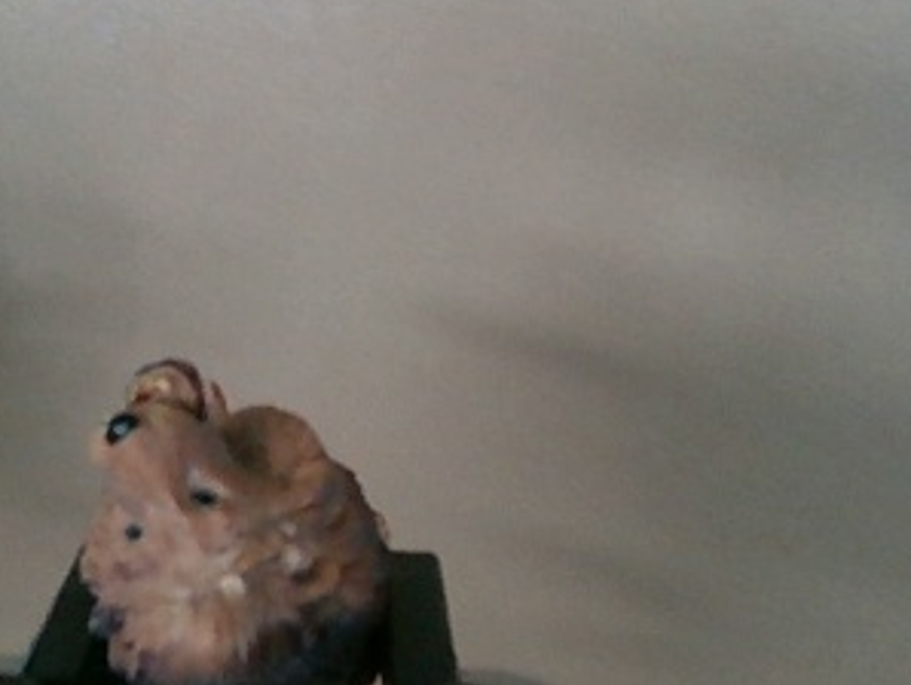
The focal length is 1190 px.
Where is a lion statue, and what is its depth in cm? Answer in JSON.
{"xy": [230, 542], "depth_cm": 11.7}
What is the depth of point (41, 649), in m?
0.13
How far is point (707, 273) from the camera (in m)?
0.28
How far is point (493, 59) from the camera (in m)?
0.28
